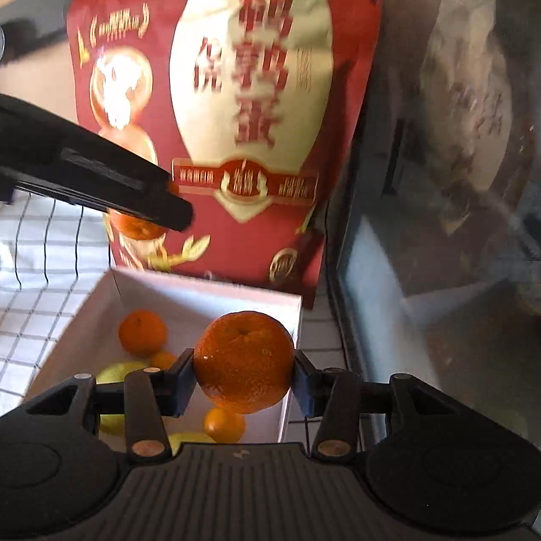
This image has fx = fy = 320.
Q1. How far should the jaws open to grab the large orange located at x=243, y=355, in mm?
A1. The large orange located at x=243, y=355: about 39 millimeters.

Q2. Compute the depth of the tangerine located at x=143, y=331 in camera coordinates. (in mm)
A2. Roughly 283 millimeters.

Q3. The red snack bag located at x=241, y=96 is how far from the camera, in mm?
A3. Estimated at 198 millimeters.

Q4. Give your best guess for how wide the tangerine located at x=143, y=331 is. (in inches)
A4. About 1.8 inches across.

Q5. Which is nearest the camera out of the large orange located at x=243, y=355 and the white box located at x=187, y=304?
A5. The large orange sits closer.

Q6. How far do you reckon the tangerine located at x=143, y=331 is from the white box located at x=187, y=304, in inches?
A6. Straight line: 2.0 inches.

